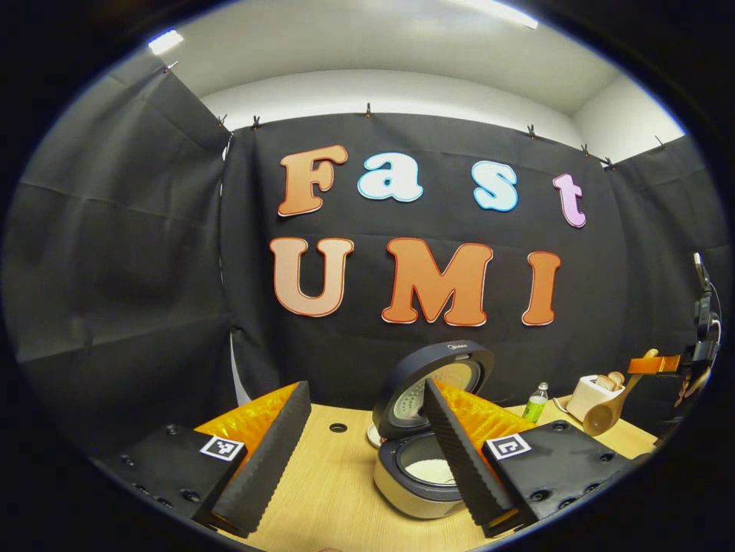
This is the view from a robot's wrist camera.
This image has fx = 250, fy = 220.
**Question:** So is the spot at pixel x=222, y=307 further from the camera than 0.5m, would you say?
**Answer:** Yes.

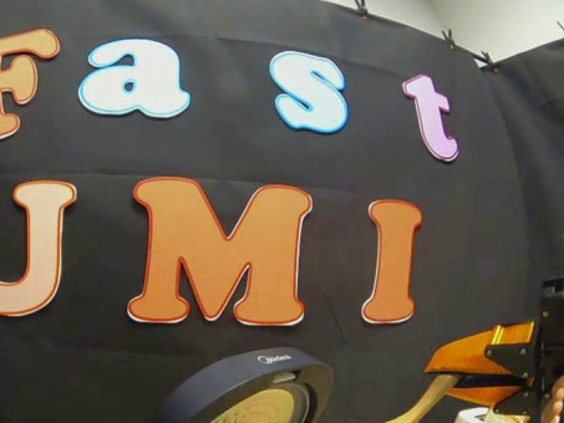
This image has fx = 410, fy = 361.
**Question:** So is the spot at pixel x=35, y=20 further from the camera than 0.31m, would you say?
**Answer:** Yes.

